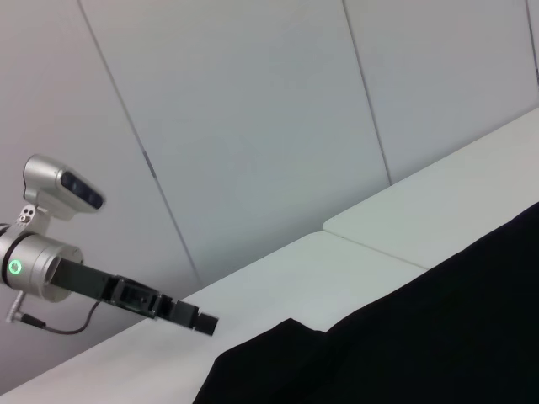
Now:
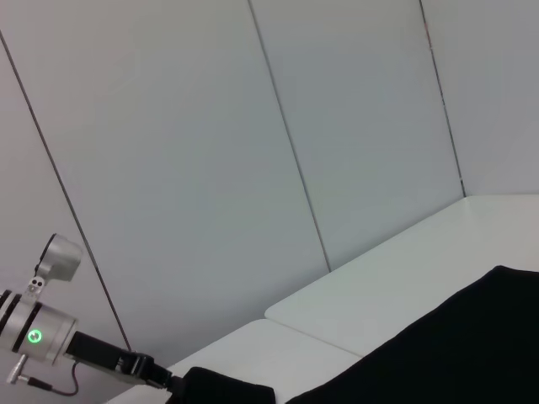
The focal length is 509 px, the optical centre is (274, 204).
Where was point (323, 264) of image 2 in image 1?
[384, 177]
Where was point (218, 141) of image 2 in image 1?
[275, 44]
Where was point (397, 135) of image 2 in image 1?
[471, 36]
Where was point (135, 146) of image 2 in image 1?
[189, 51]
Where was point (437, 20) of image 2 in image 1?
out of view
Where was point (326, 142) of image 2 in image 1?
[392, 44]
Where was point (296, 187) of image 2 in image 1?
[358, 95]
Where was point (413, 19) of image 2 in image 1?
out of view
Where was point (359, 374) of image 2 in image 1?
[425, 285]
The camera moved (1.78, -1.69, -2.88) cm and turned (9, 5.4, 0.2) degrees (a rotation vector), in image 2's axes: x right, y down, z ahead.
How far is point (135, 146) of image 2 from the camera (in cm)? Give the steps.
Same point in image 1: (189, 51)
Lens distortion: small
Corrected for the turn = (189, 51) rotated by (-9, -5.4, -0.2) degrees = (142, 133)
Parallax in y = 133 - 146 = -13 px
Pixels from centre = 133 - 204 = -71 px
Depth = (focal length * move down - pixels from centre * move ahead) / parallax = (509 * (-1.69) - (-71) * (-2.88)) / (-13) = (-860.21 - 204.48) / (-13) = -1064.69 / (-13) = 81.9 cm
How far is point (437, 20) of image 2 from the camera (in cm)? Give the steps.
Same point in image 1: out of view, so can't triangulate
Depth ≈ 105.5 cm
